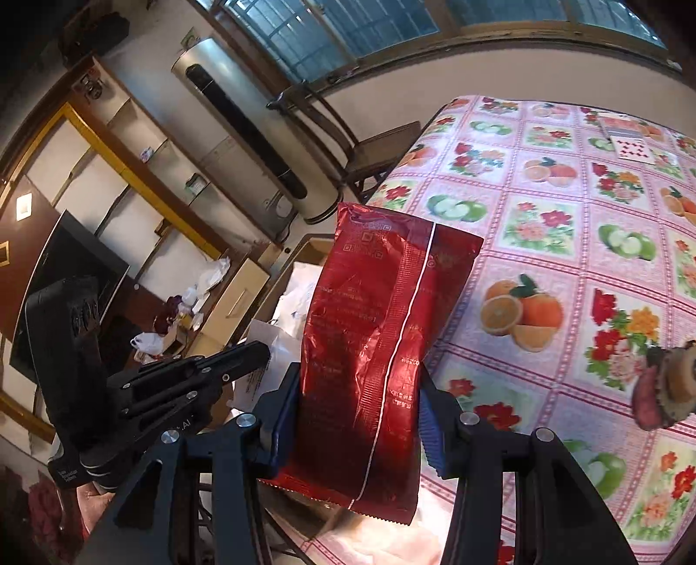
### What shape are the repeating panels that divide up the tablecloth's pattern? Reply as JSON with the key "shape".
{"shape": "rectangular"}

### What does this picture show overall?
A robotic gripper holds up a shiny packet beside a table with a patterned cloth, in a room with shelves, a chair and windows.

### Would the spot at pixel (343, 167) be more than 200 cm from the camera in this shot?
No

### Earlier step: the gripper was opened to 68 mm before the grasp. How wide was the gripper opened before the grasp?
68 mm

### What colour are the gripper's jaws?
The gripper's jaws are black.

